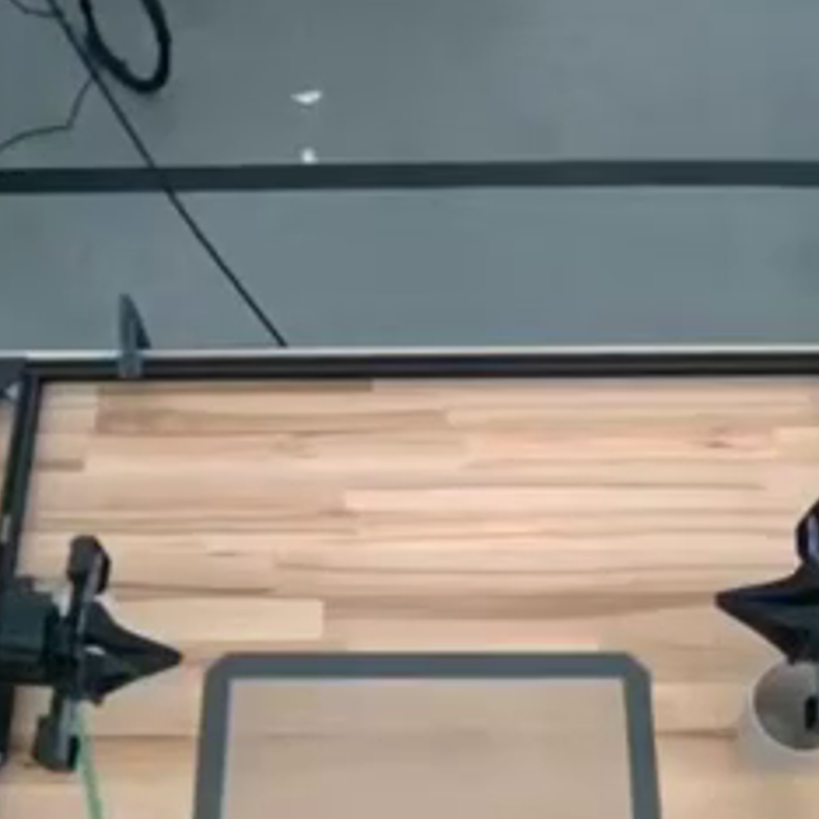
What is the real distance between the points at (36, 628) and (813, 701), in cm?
58.7
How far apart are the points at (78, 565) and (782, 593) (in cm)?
54.7
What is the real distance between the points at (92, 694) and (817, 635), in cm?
55.2
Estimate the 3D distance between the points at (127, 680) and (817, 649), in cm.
53.4
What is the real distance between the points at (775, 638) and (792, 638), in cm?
1.3
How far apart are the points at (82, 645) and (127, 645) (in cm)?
3.7
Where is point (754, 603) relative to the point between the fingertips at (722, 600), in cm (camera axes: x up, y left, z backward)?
-0.2, -2.2, 0.9
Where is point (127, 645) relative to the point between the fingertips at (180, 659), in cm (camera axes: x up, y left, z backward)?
1.1, 4.0, 0.4
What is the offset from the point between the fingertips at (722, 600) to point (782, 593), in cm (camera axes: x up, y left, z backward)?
0.6, -4.4, 0.8
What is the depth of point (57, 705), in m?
0.858
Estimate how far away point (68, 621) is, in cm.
87.9
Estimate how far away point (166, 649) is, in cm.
87.4
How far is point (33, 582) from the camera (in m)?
0.819
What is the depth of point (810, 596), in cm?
87.4
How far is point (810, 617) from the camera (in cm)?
84.0
